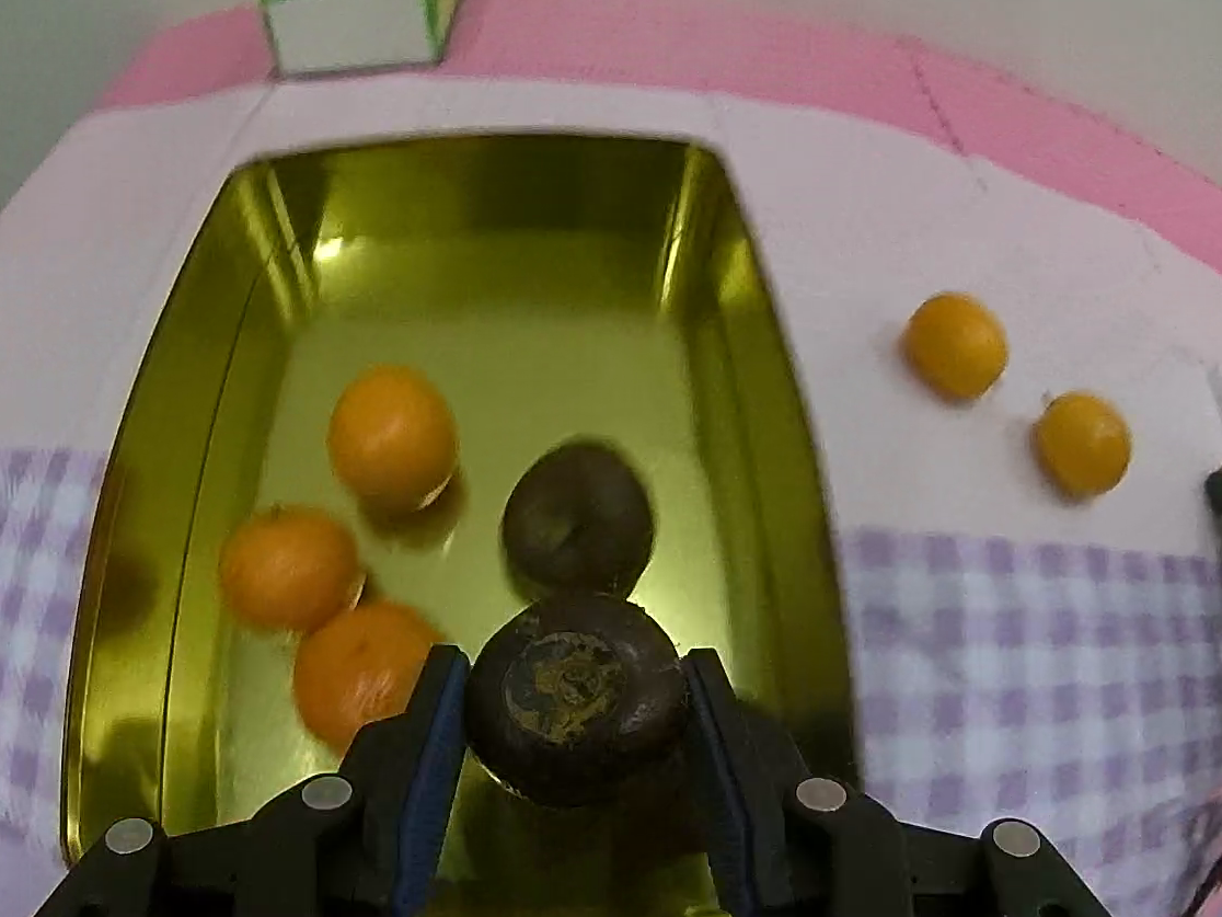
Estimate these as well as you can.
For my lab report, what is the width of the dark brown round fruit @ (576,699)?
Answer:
Roughly 0.037 m.
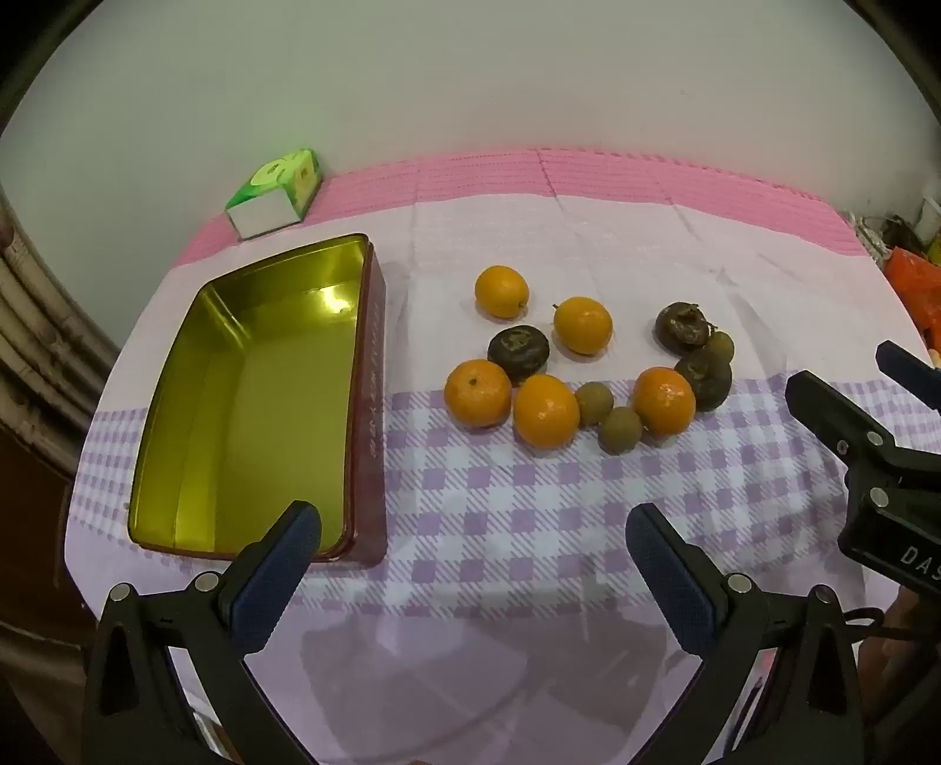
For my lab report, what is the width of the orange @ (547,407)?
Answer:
Roughly 0.035 m.
